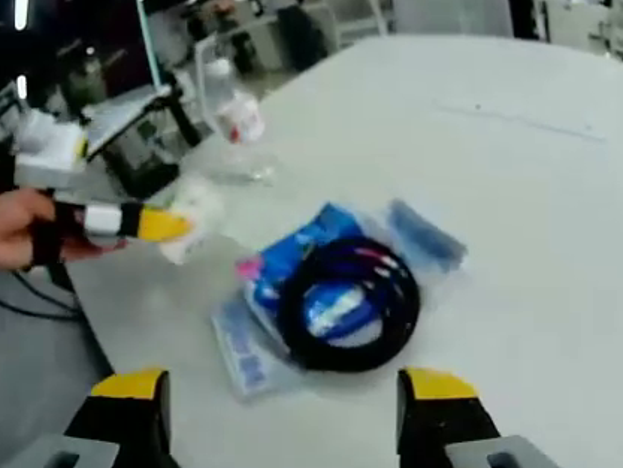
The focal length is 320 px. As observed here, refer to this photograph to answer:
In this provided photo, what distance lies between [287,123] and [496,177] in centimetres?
38.9

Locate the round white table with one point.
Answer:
[589,269]

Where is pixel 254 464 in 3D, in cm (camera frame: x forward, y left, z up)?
(17.6, 3.4, -16.1)

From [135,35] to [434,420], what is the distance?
0.674 meters

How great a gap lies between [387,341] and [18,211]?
12.33 inches

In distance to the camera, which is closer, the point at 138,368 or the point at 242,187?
the point at 138,368

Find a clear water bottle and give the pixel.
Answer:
(236, 117)

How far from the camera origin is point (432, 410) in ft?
0.240

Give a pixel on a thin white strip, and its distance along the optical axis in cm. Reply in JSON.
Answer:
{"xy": [522, 120], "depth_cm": 37.9}

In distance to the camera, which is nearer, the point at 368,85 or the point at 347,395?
the point at 347,395

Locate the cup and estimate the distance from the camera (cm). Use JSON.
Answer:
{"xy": [194, 205], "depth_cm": 28.3}

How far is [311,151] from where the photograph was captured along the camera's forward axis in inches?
18.28

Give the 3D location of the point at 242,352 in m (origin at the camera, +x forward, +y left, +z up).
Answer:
(0.235, 0.053, -0.094)

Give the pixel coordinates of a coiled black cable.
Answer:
(347,301)

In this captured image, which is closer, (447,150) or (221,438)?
(221,438)

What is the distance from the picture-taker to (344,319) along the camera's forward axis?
9.27 inches

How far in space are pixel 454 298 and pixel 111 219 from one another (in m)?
0.289

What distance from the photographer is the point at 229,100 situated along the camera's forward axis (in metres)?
0.369

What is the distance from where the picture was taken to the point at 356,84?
2.086 feet

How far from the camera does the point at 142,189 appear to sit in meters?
0.513

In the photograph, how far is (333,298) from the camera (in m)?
0.246

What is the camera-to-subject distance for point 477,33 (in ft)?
2.605
